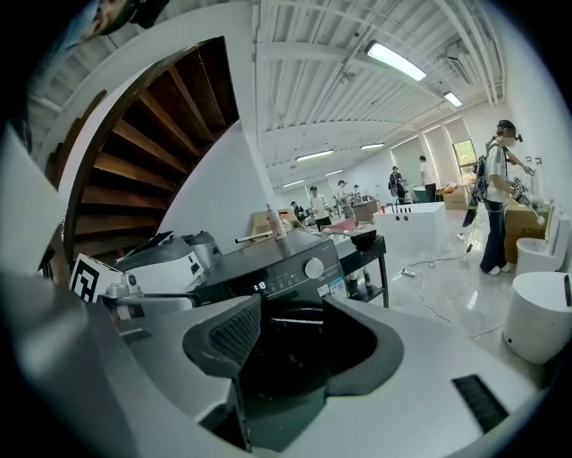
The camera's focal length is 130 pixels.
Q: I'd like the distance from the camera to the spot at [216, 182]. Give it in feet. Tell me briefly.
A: The camera is 5.4 ft from the spot at [216, 182].
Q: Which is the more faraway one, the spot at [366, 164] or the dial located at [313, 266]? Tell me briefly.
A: The spot at [366, 164] is further.
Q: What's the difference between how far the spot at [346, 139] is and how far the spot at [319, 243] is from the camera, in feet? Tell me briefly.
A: 10.3 ft farther.
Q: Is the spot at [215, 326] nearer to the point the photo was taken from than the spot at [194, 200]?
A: Yes
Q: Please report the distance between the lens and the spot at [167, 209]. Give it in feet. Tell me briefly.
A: Estimated at 4.8 ft.
